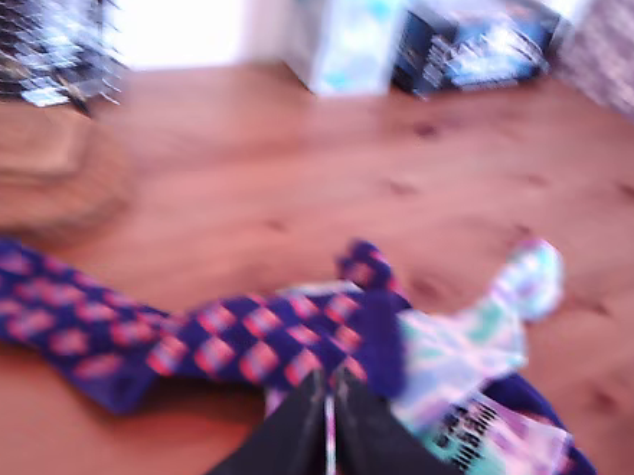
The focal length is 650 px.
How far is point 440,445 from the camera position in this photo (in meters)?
0.38

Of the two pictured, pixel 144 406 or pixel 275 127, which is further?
pixel 275 127

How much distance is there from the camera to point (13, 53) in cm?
61.3

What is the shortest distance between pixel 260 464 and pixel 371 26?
72.5 centimetres

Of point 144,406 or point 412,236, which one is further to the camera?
point 412,236

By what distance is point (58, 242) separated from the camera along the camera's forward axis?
0.49 m

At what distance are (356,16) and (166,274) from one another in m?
0.41

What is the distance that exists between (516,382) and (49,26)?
54.6 centimetres

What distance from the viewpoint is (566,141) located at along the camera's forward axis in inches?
31.37

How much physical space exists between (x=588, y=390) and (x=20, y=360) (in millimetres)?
385

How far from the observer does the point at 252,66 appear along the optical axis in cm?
82.2

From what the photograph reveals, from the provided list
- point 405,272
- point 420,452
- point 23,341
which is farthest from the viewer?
point 405,272

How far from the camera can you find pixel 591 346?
505 mm

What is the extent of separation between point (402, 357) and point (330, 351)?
45 millimetres

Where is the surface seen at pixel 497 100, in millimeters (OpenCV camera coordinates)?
(238, -181, 865)

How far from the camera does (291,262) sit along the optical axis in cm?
52.6

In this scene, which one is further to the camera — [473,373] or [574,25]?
[574,25]

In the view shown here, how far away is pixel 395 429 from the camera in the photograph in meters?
0.10

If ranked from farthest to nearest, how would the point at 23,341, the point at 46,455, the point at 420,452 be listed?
the point at 23,341 > the point at 46,455 > the point at 420,452

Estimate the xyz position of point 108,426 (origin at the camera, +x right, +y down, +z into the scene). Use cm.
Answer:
(-12.1, 11.0, 37.7)

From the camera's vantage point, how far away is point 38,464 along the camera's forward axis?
352 mm

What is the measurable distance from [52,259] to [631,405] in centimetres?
42.0

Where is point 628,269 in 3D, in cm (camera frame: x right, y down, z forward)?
(28.3, 3.0, 59.9)
